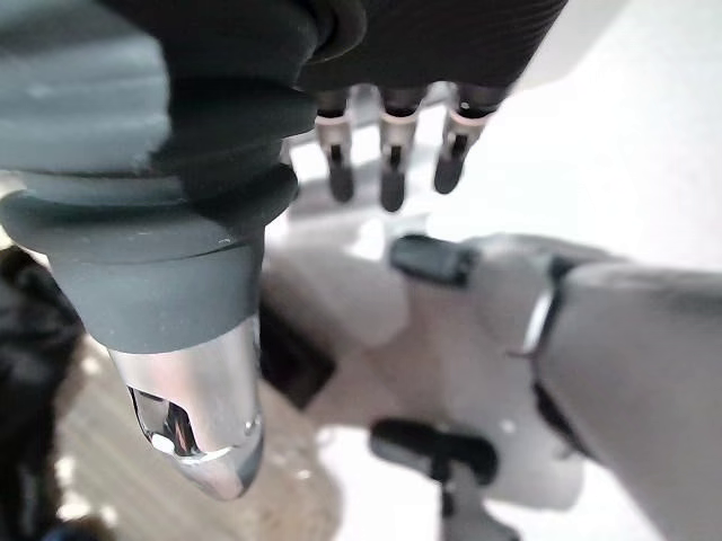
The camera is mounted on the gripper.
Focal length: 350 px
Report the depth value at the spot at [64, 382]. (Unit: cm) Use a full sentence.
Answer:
The distance between the lens and the spot at [64, 382] is 30.0 cm.
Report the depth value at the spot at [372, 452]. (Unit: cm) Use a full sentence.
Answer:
The distance between the lens and the spot at [372, 452] is 57.3 cm.
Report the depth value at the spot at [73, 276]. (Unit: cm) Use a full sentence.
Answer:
The distance between the lens and the spot at [73, 276] is 6.4 cm.
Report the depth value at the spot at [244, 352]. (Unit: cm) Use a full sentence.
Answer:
The distance between the lens and the spot at [244, 352] is 8.5 cm.
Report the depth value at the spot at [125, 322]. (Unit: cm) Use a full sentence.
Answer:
The distance between the lens and the spot at [125, 322] is 7.0 cm.
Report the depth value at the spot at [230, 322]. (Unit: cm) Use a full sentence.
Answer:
The distance between the lens and the spot at [230, 322] is 7.8 cm.
